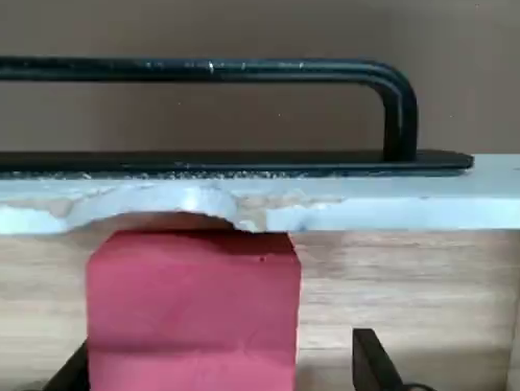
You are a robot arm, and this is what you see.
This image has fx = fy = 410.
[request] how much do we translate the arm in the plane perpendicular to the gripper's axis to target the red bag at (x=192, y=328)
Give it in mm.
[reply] 10mm left, 22mm up
